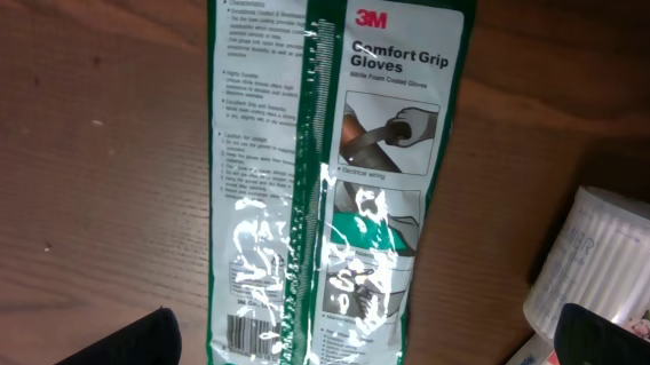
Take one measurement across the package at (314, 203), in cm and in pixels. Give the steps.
Real size ~ 13.2 cm
Edges: (209, 203), (429, 204)
Size in the image = sqrt((429 - 209)**2 + (204 - 203)**2) = 220 px
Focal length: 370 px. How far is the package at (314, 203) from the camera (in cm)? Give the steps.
Distance from the camera = focal length * real size / size in the image = 370 * 13.2 / 220 = 22.2 cm
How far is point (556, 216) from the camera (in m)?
0.237
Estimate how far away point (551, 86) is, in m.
0.213
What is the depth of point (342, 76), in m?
0.195
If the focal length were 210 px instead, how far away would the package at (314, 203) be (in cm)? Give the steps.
Distance from the camera = focal length * real size / size in the image = 210 * 13.2 / 220 = 12.6 cm
